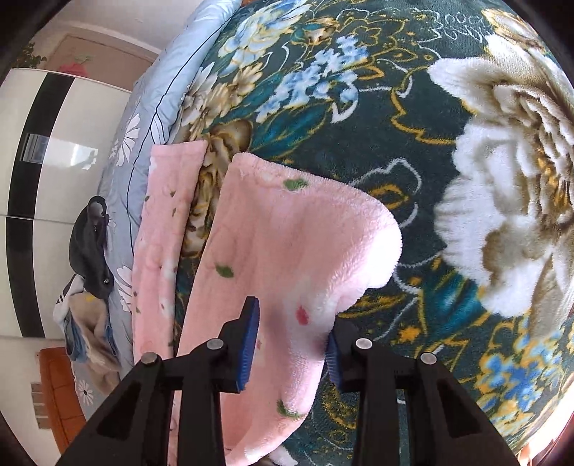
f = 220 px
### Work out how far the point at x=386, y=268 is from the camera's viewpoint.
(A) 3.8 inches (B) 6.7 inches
A

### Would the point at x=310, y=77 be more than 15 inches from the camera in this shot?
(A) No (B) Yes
A

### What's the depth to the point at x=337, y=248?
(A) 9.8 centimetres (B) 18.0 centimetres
A

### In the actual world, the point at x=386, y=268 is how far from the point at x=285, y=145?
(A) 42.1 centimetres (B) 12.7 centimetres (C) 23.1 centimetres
B

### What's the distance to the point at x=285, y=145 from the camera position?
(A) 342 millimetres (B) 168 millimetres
B

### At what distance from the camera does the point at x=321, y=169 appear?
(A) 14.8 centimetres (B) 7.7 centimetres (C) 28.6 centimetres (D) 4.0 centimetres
A

